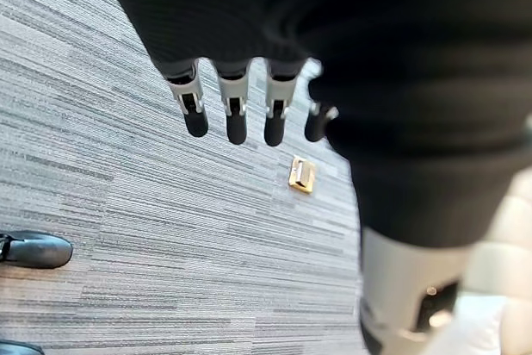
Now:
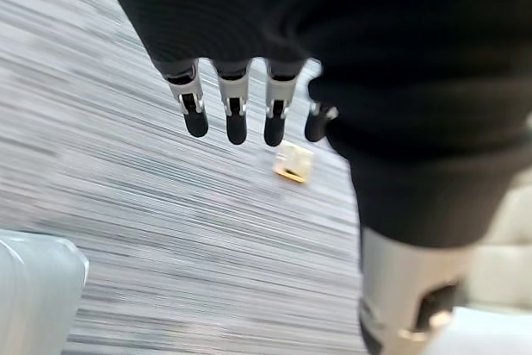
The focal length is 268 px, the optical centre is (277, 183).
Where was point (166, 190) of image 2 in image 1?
[207, 211]
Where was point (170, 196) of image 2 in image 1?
[210, 216]
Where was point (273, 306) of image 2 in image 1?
[288, 297]
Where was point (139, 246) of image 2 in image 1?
[189, 260]
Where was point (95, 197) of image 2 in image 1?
[152, 223]
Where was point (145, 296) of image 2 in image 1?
[195, 302]
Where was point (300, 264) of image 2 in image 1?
[307, 262]
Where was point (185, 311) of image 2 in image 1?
[225, 309]
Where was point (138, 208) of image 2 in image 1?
[186, 229]
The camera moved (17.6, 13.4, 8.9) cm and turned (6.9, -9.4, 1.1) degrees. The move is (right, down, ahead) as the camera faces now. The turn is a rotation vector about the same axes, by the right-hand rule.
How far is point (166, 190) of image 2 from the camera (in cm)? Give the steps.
In image 1: (207, 211)
Lens distortion: small
Corrected for the turn = (207, 211) rotated by (-6.9, 9.4, -1.1) degrees = (252, 244)
Parallax in x = 252 - 166 = 86 px
Pixels from centre = 252 - 277 = -25 px
Depth = (focal length * move right - pixels from centre * move ahead) / parallax = (268 * 17.6 - (-25) * 8.9) / 86 = (4716.8 - (-222.5)) / 86 = 4939.3 / 86 = 57.4 cm
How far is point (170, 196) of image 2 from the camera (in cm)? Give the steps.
In image 1: (210, 216)
Lens distortion: small
Corrected for the turn = (210, 216) rotated by (-6.9, 9.4, -1.1) degrees = (255, 249)
Parallax in x = 255 - 170 = 85 px
Pixels from centre = 255 - 277 = -22 px
Depth = (focal length * move right - pixels from centre * move ahead) / parallax = (268 * 17.6 - (-22) * 8.9) / 85 = (4716.8 - (-195.8)) / 85 = 4912.6 / 85 = 57.8 cm
